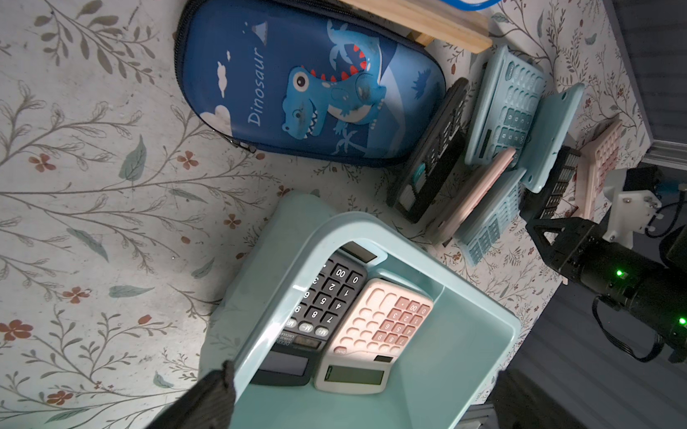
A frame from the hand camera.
| more distant: the spot at (x=136, y=92) or the spot at (x=296, y=318) | the spot at (x=296, y=318) |
| the spot at (x=107, y=299) observed depth | 254 millimeters |
| farther target (the spot at (x=402, y=148), the spot at (x=362, y=219)) | the spot at (x=402, y=148) |
| distance from camera to the spot at (x=178, y=147) | 237 millimeters |
| the spot at (x=177, y=262) z distance from camera | 267 millimeters |
| direct distance the spot at (x=178, y=147)–the spot at (x=296, y=318) | 182 millimeters |
| Distance (the spot at (x=107, y=299), the spot at (x=136, y=92)) | 167 millimeters |
